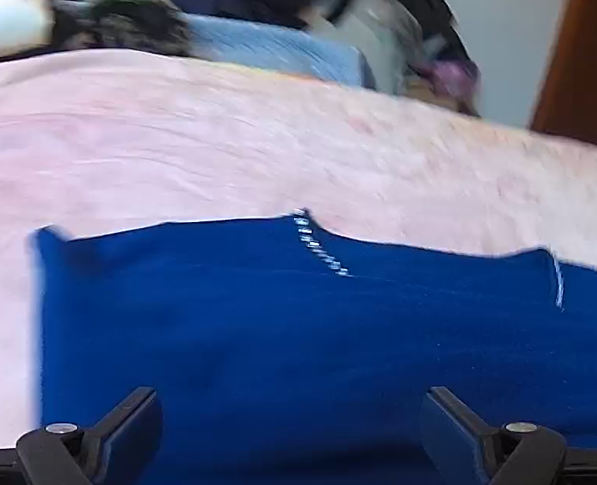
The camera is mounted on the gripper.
Q1. From the camera, how far is the surface at (294,24)?
A1. 170.1 cm

Q2. For the surface at (554,165) and the surface at (496,247), whose distance to the camera is larger?
A2. The surface at (554,165)

Q3. Compute the depth difference, the surface at (272,227) minus the surface at (86,358).
A3. 12.9 cm

Q4. Assess if the surface at (331,23) is at a larger distance from the camera than the surface at (494,331). Write 1 for yes and 0 for no.
A4. 1

